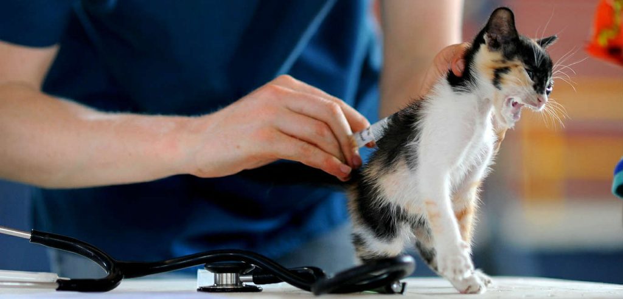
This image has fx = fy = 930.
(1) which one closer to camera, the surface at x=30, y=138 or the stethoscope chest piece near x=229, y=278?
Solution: The stethoscope chest piece near x=229, y=278
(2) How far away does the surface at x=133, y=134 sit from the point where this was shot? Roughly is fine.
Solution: 84 cm
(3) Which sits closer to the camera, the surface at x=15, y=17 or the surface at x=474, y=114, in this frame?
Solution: The surface at x=474, y=114
